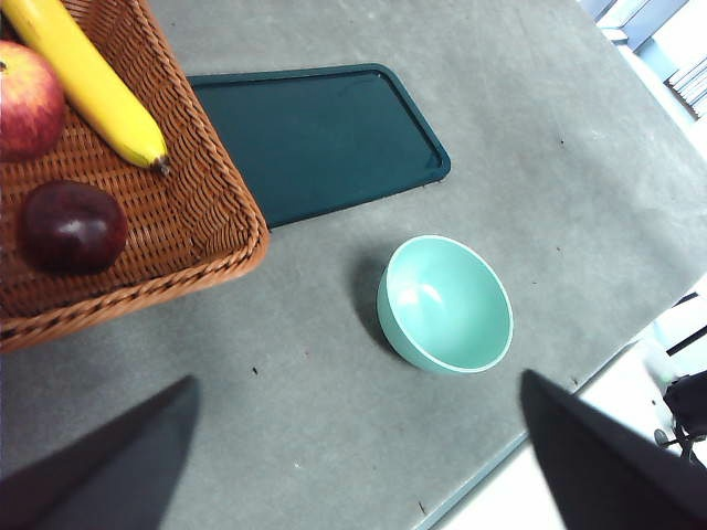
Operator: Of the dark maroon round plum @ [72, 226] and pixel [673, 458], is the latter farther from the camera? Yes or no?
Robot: No
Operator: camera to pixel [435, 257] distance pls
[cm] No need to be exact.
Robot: 45cm
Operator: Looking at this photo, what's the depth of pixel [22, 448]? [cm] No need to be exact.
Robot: 28cm
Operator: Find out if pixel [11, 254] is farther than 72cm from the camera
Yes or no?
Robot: No
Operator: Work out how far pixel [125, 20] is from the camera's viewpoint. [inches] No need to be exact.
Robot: 16in
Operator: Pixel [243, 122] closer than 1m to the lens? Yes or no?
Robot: Yes
